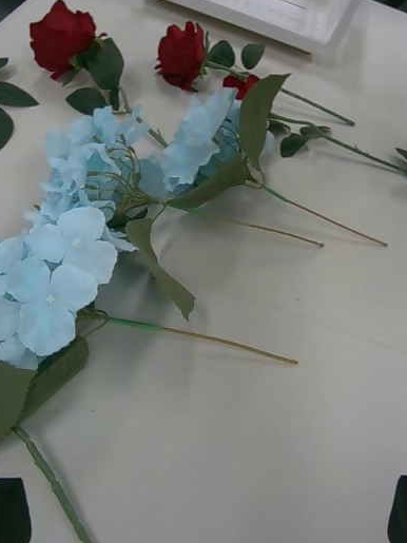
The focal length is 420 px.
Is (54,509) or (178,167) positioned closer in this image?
(54,509)

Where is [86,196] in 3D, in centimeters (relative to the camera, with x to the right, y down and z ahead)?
(-9.7, -6.2, 34.7)

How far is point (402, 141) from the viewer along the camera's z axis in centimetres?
64.7

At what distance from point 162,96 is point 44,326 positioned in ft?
1.362

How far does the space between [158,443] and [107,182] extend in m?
0.233

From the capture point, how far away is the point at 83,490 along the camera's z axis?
303 mm

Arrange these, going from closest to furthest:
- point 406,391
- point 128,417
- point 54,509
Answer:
point 54,509
point 128,417
point 406,391

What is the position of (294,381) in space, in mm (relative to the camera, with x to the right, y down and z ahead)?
(86, 104, 386)

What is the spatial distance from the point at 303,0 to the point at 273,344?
752 millimetres

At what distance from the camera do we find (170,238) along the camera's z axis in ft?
1.463

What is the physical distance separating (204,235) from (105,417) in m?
0.216

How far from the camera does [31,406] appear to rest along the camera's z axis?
0.321m

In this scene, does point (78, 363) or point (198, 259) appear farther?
point (198, 259)

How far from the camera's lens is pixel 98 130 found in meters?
0.386

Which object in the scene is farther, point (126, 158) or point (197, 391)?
point (126, 158)

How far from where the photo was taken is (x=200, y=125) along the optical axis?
0.429 meters

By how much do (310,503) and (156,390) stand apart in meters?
0.157

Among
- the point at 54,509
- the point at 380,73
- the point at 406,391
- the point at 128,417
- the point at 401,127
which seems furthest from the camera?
the point at 380,73

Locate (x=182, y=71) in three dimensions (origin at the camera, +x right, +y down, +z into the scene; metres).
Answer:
(-0.028, -0.278, 0.579)

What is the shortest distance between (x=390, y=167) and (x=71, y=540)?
595mm

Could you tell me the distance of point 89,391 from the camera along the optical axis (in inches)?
13.49

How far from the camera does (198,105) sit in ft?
1.458

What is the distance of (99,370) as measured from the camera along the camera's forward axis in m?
0.354
